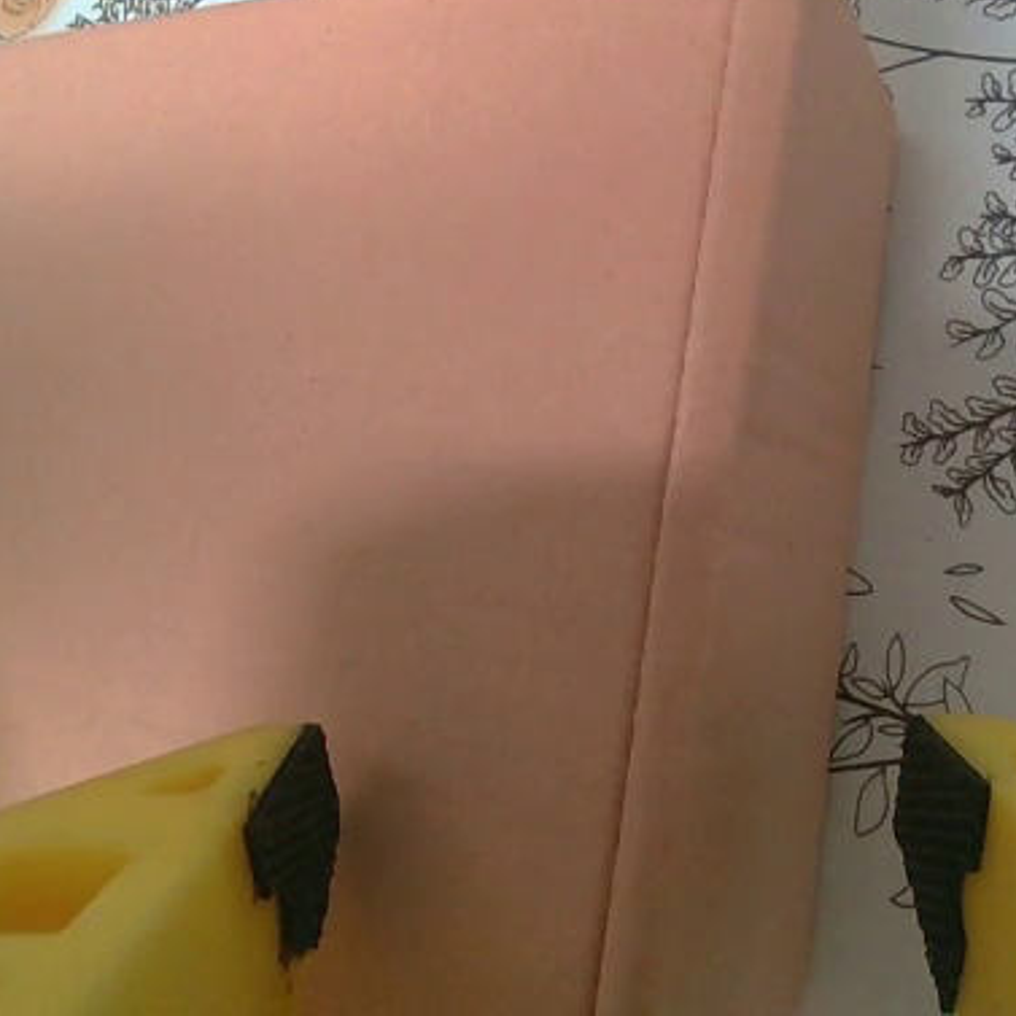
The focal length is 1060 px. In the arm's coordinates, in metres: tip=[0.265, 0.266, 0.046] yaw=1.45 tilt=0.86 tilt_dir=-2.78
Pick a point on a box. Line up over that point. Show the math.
Box: pixel (367, 362)
Going straight down, the gripper lands at: (619, 769)
Offset right in the image ~ -0.022 m
Offset up in the image ~ 0.038 m
Image right, in the arm's axes = (cos(yaw), sin(yaw)) = (cos(1.45), sin(1.45)) = (0.121, 0.993)
Image up, in the arm's axes = (-sin(yaw), cos(yaw)) = (-0.993, 0.121)
Move = offset right * image right + offset up * image up = -0.022 * (0.121, 0.993) + 0.038 * (-0.993, 0.121) = (-0.040, -0.017) m
New position = tip + move = (0.265, 0.266) + (-0.040, -0.017) = (0.225, 0.249) m
Length of the move = sqrt((-0.040)**2 + (-0.017)**2) = 0.043 m
Lined up before the move (within 0.02 m)? 0.043 >= 0.02, so no
